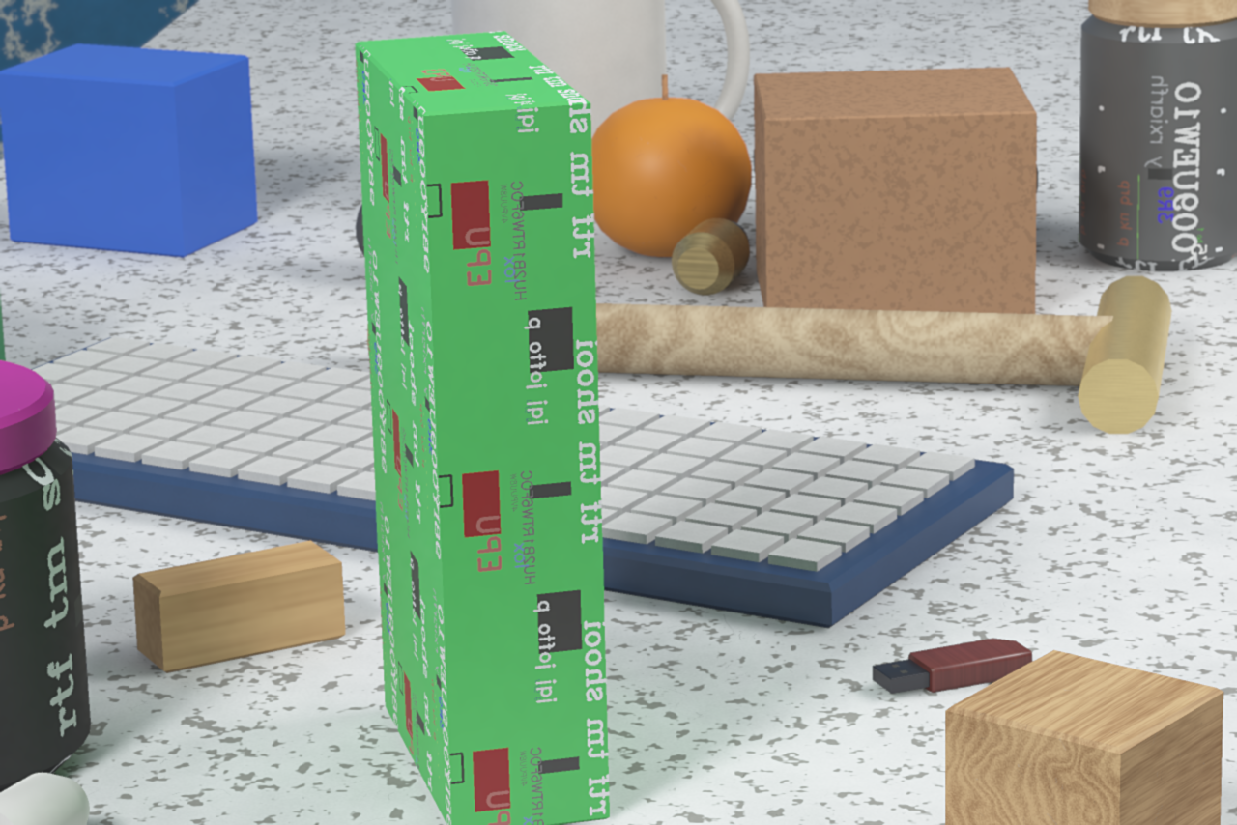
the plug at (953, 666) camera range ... 102.0 cm
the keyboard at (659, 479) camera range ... 115.5 cm
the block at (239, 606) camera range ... 105.4 cm
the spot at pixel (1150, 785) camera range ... 86.6 cm
